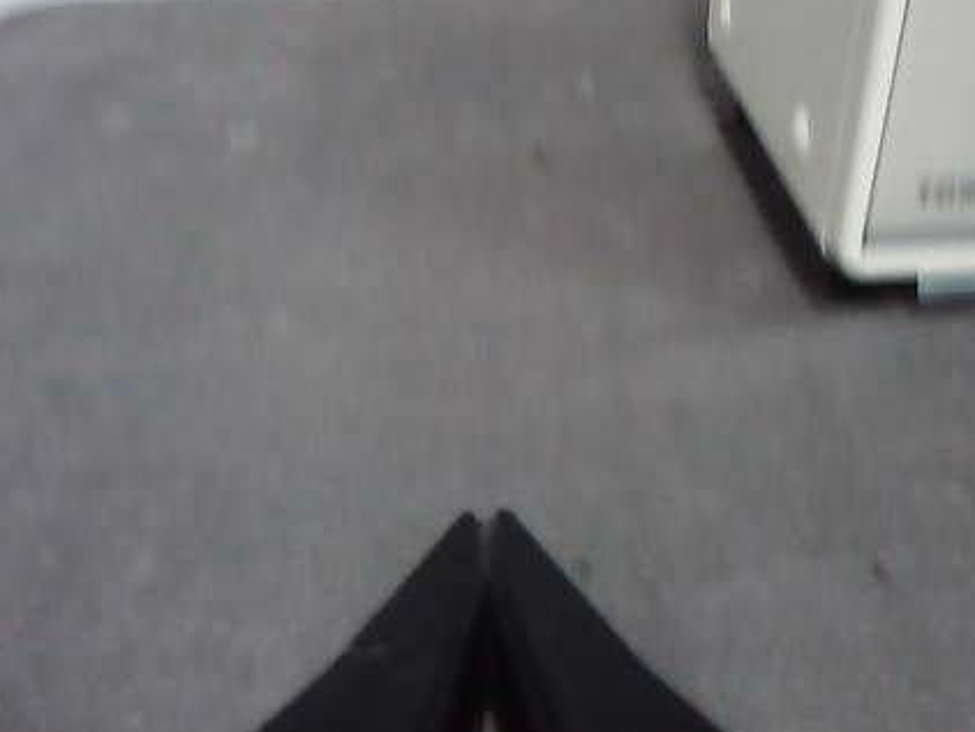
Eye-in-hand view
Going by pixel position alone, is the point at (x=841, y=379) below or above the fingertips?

above

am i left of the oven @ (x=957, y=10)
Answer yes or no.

yes

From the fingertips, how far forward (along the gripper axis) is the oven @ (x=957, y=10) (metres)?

about 0.190 meters

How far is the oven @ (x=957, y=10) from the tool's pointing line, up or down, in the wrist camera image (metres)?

0.041 meters up

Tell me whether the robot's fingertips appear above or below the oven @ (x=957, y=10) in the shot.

below

